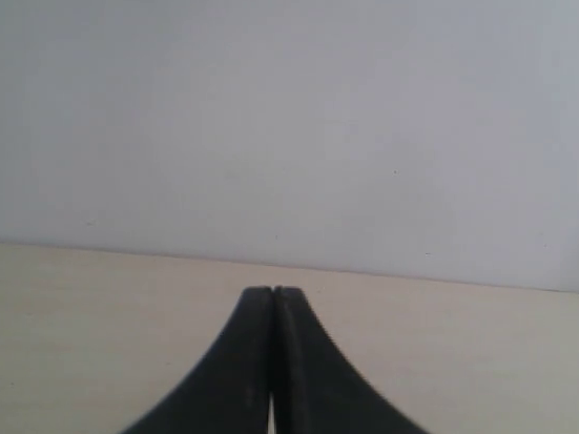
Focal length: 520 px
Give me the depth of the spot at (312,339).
9 centimetres
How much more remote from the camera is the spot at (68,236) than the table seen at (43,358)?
20 centimetres
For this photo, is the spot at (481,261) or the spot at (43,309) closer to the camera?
the spot at (43,309)
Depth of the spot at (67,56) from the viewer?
57 centimetres
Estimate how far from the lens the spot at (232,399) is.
7 centimetres
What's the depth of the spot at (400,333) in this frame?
65 centimetres
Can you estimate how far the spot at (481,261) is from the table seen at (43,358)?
65 centimetres
